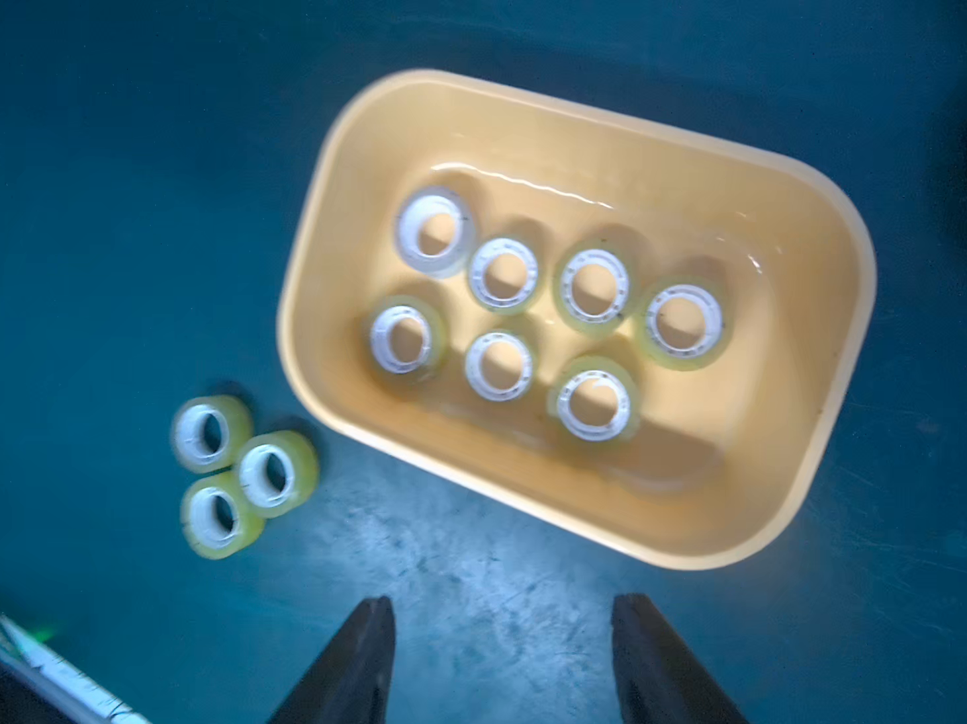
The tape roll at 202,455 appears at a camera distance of 283 mm.
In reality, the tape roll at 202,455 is 51 mm wide.
